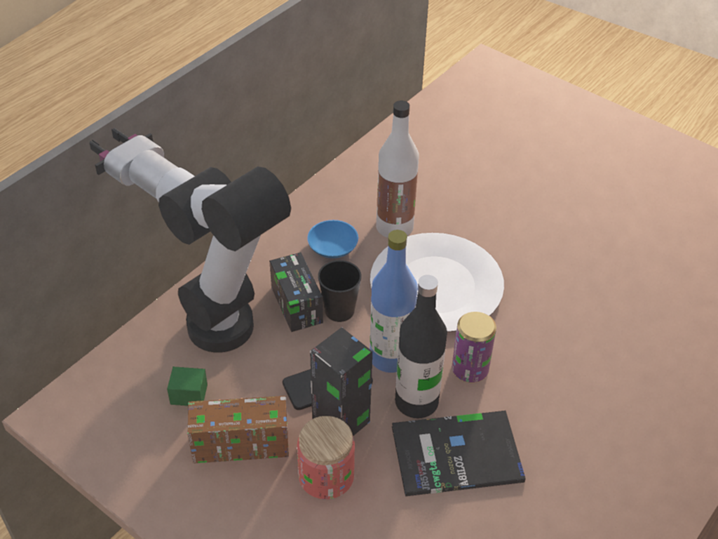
range to the bowl @ <332, 238>: 1.99 metres
estimated depth of the box @ <342, 380>: 1.53 metres
the block @ <186, 385> depth from viewpoint: 1.69 metres
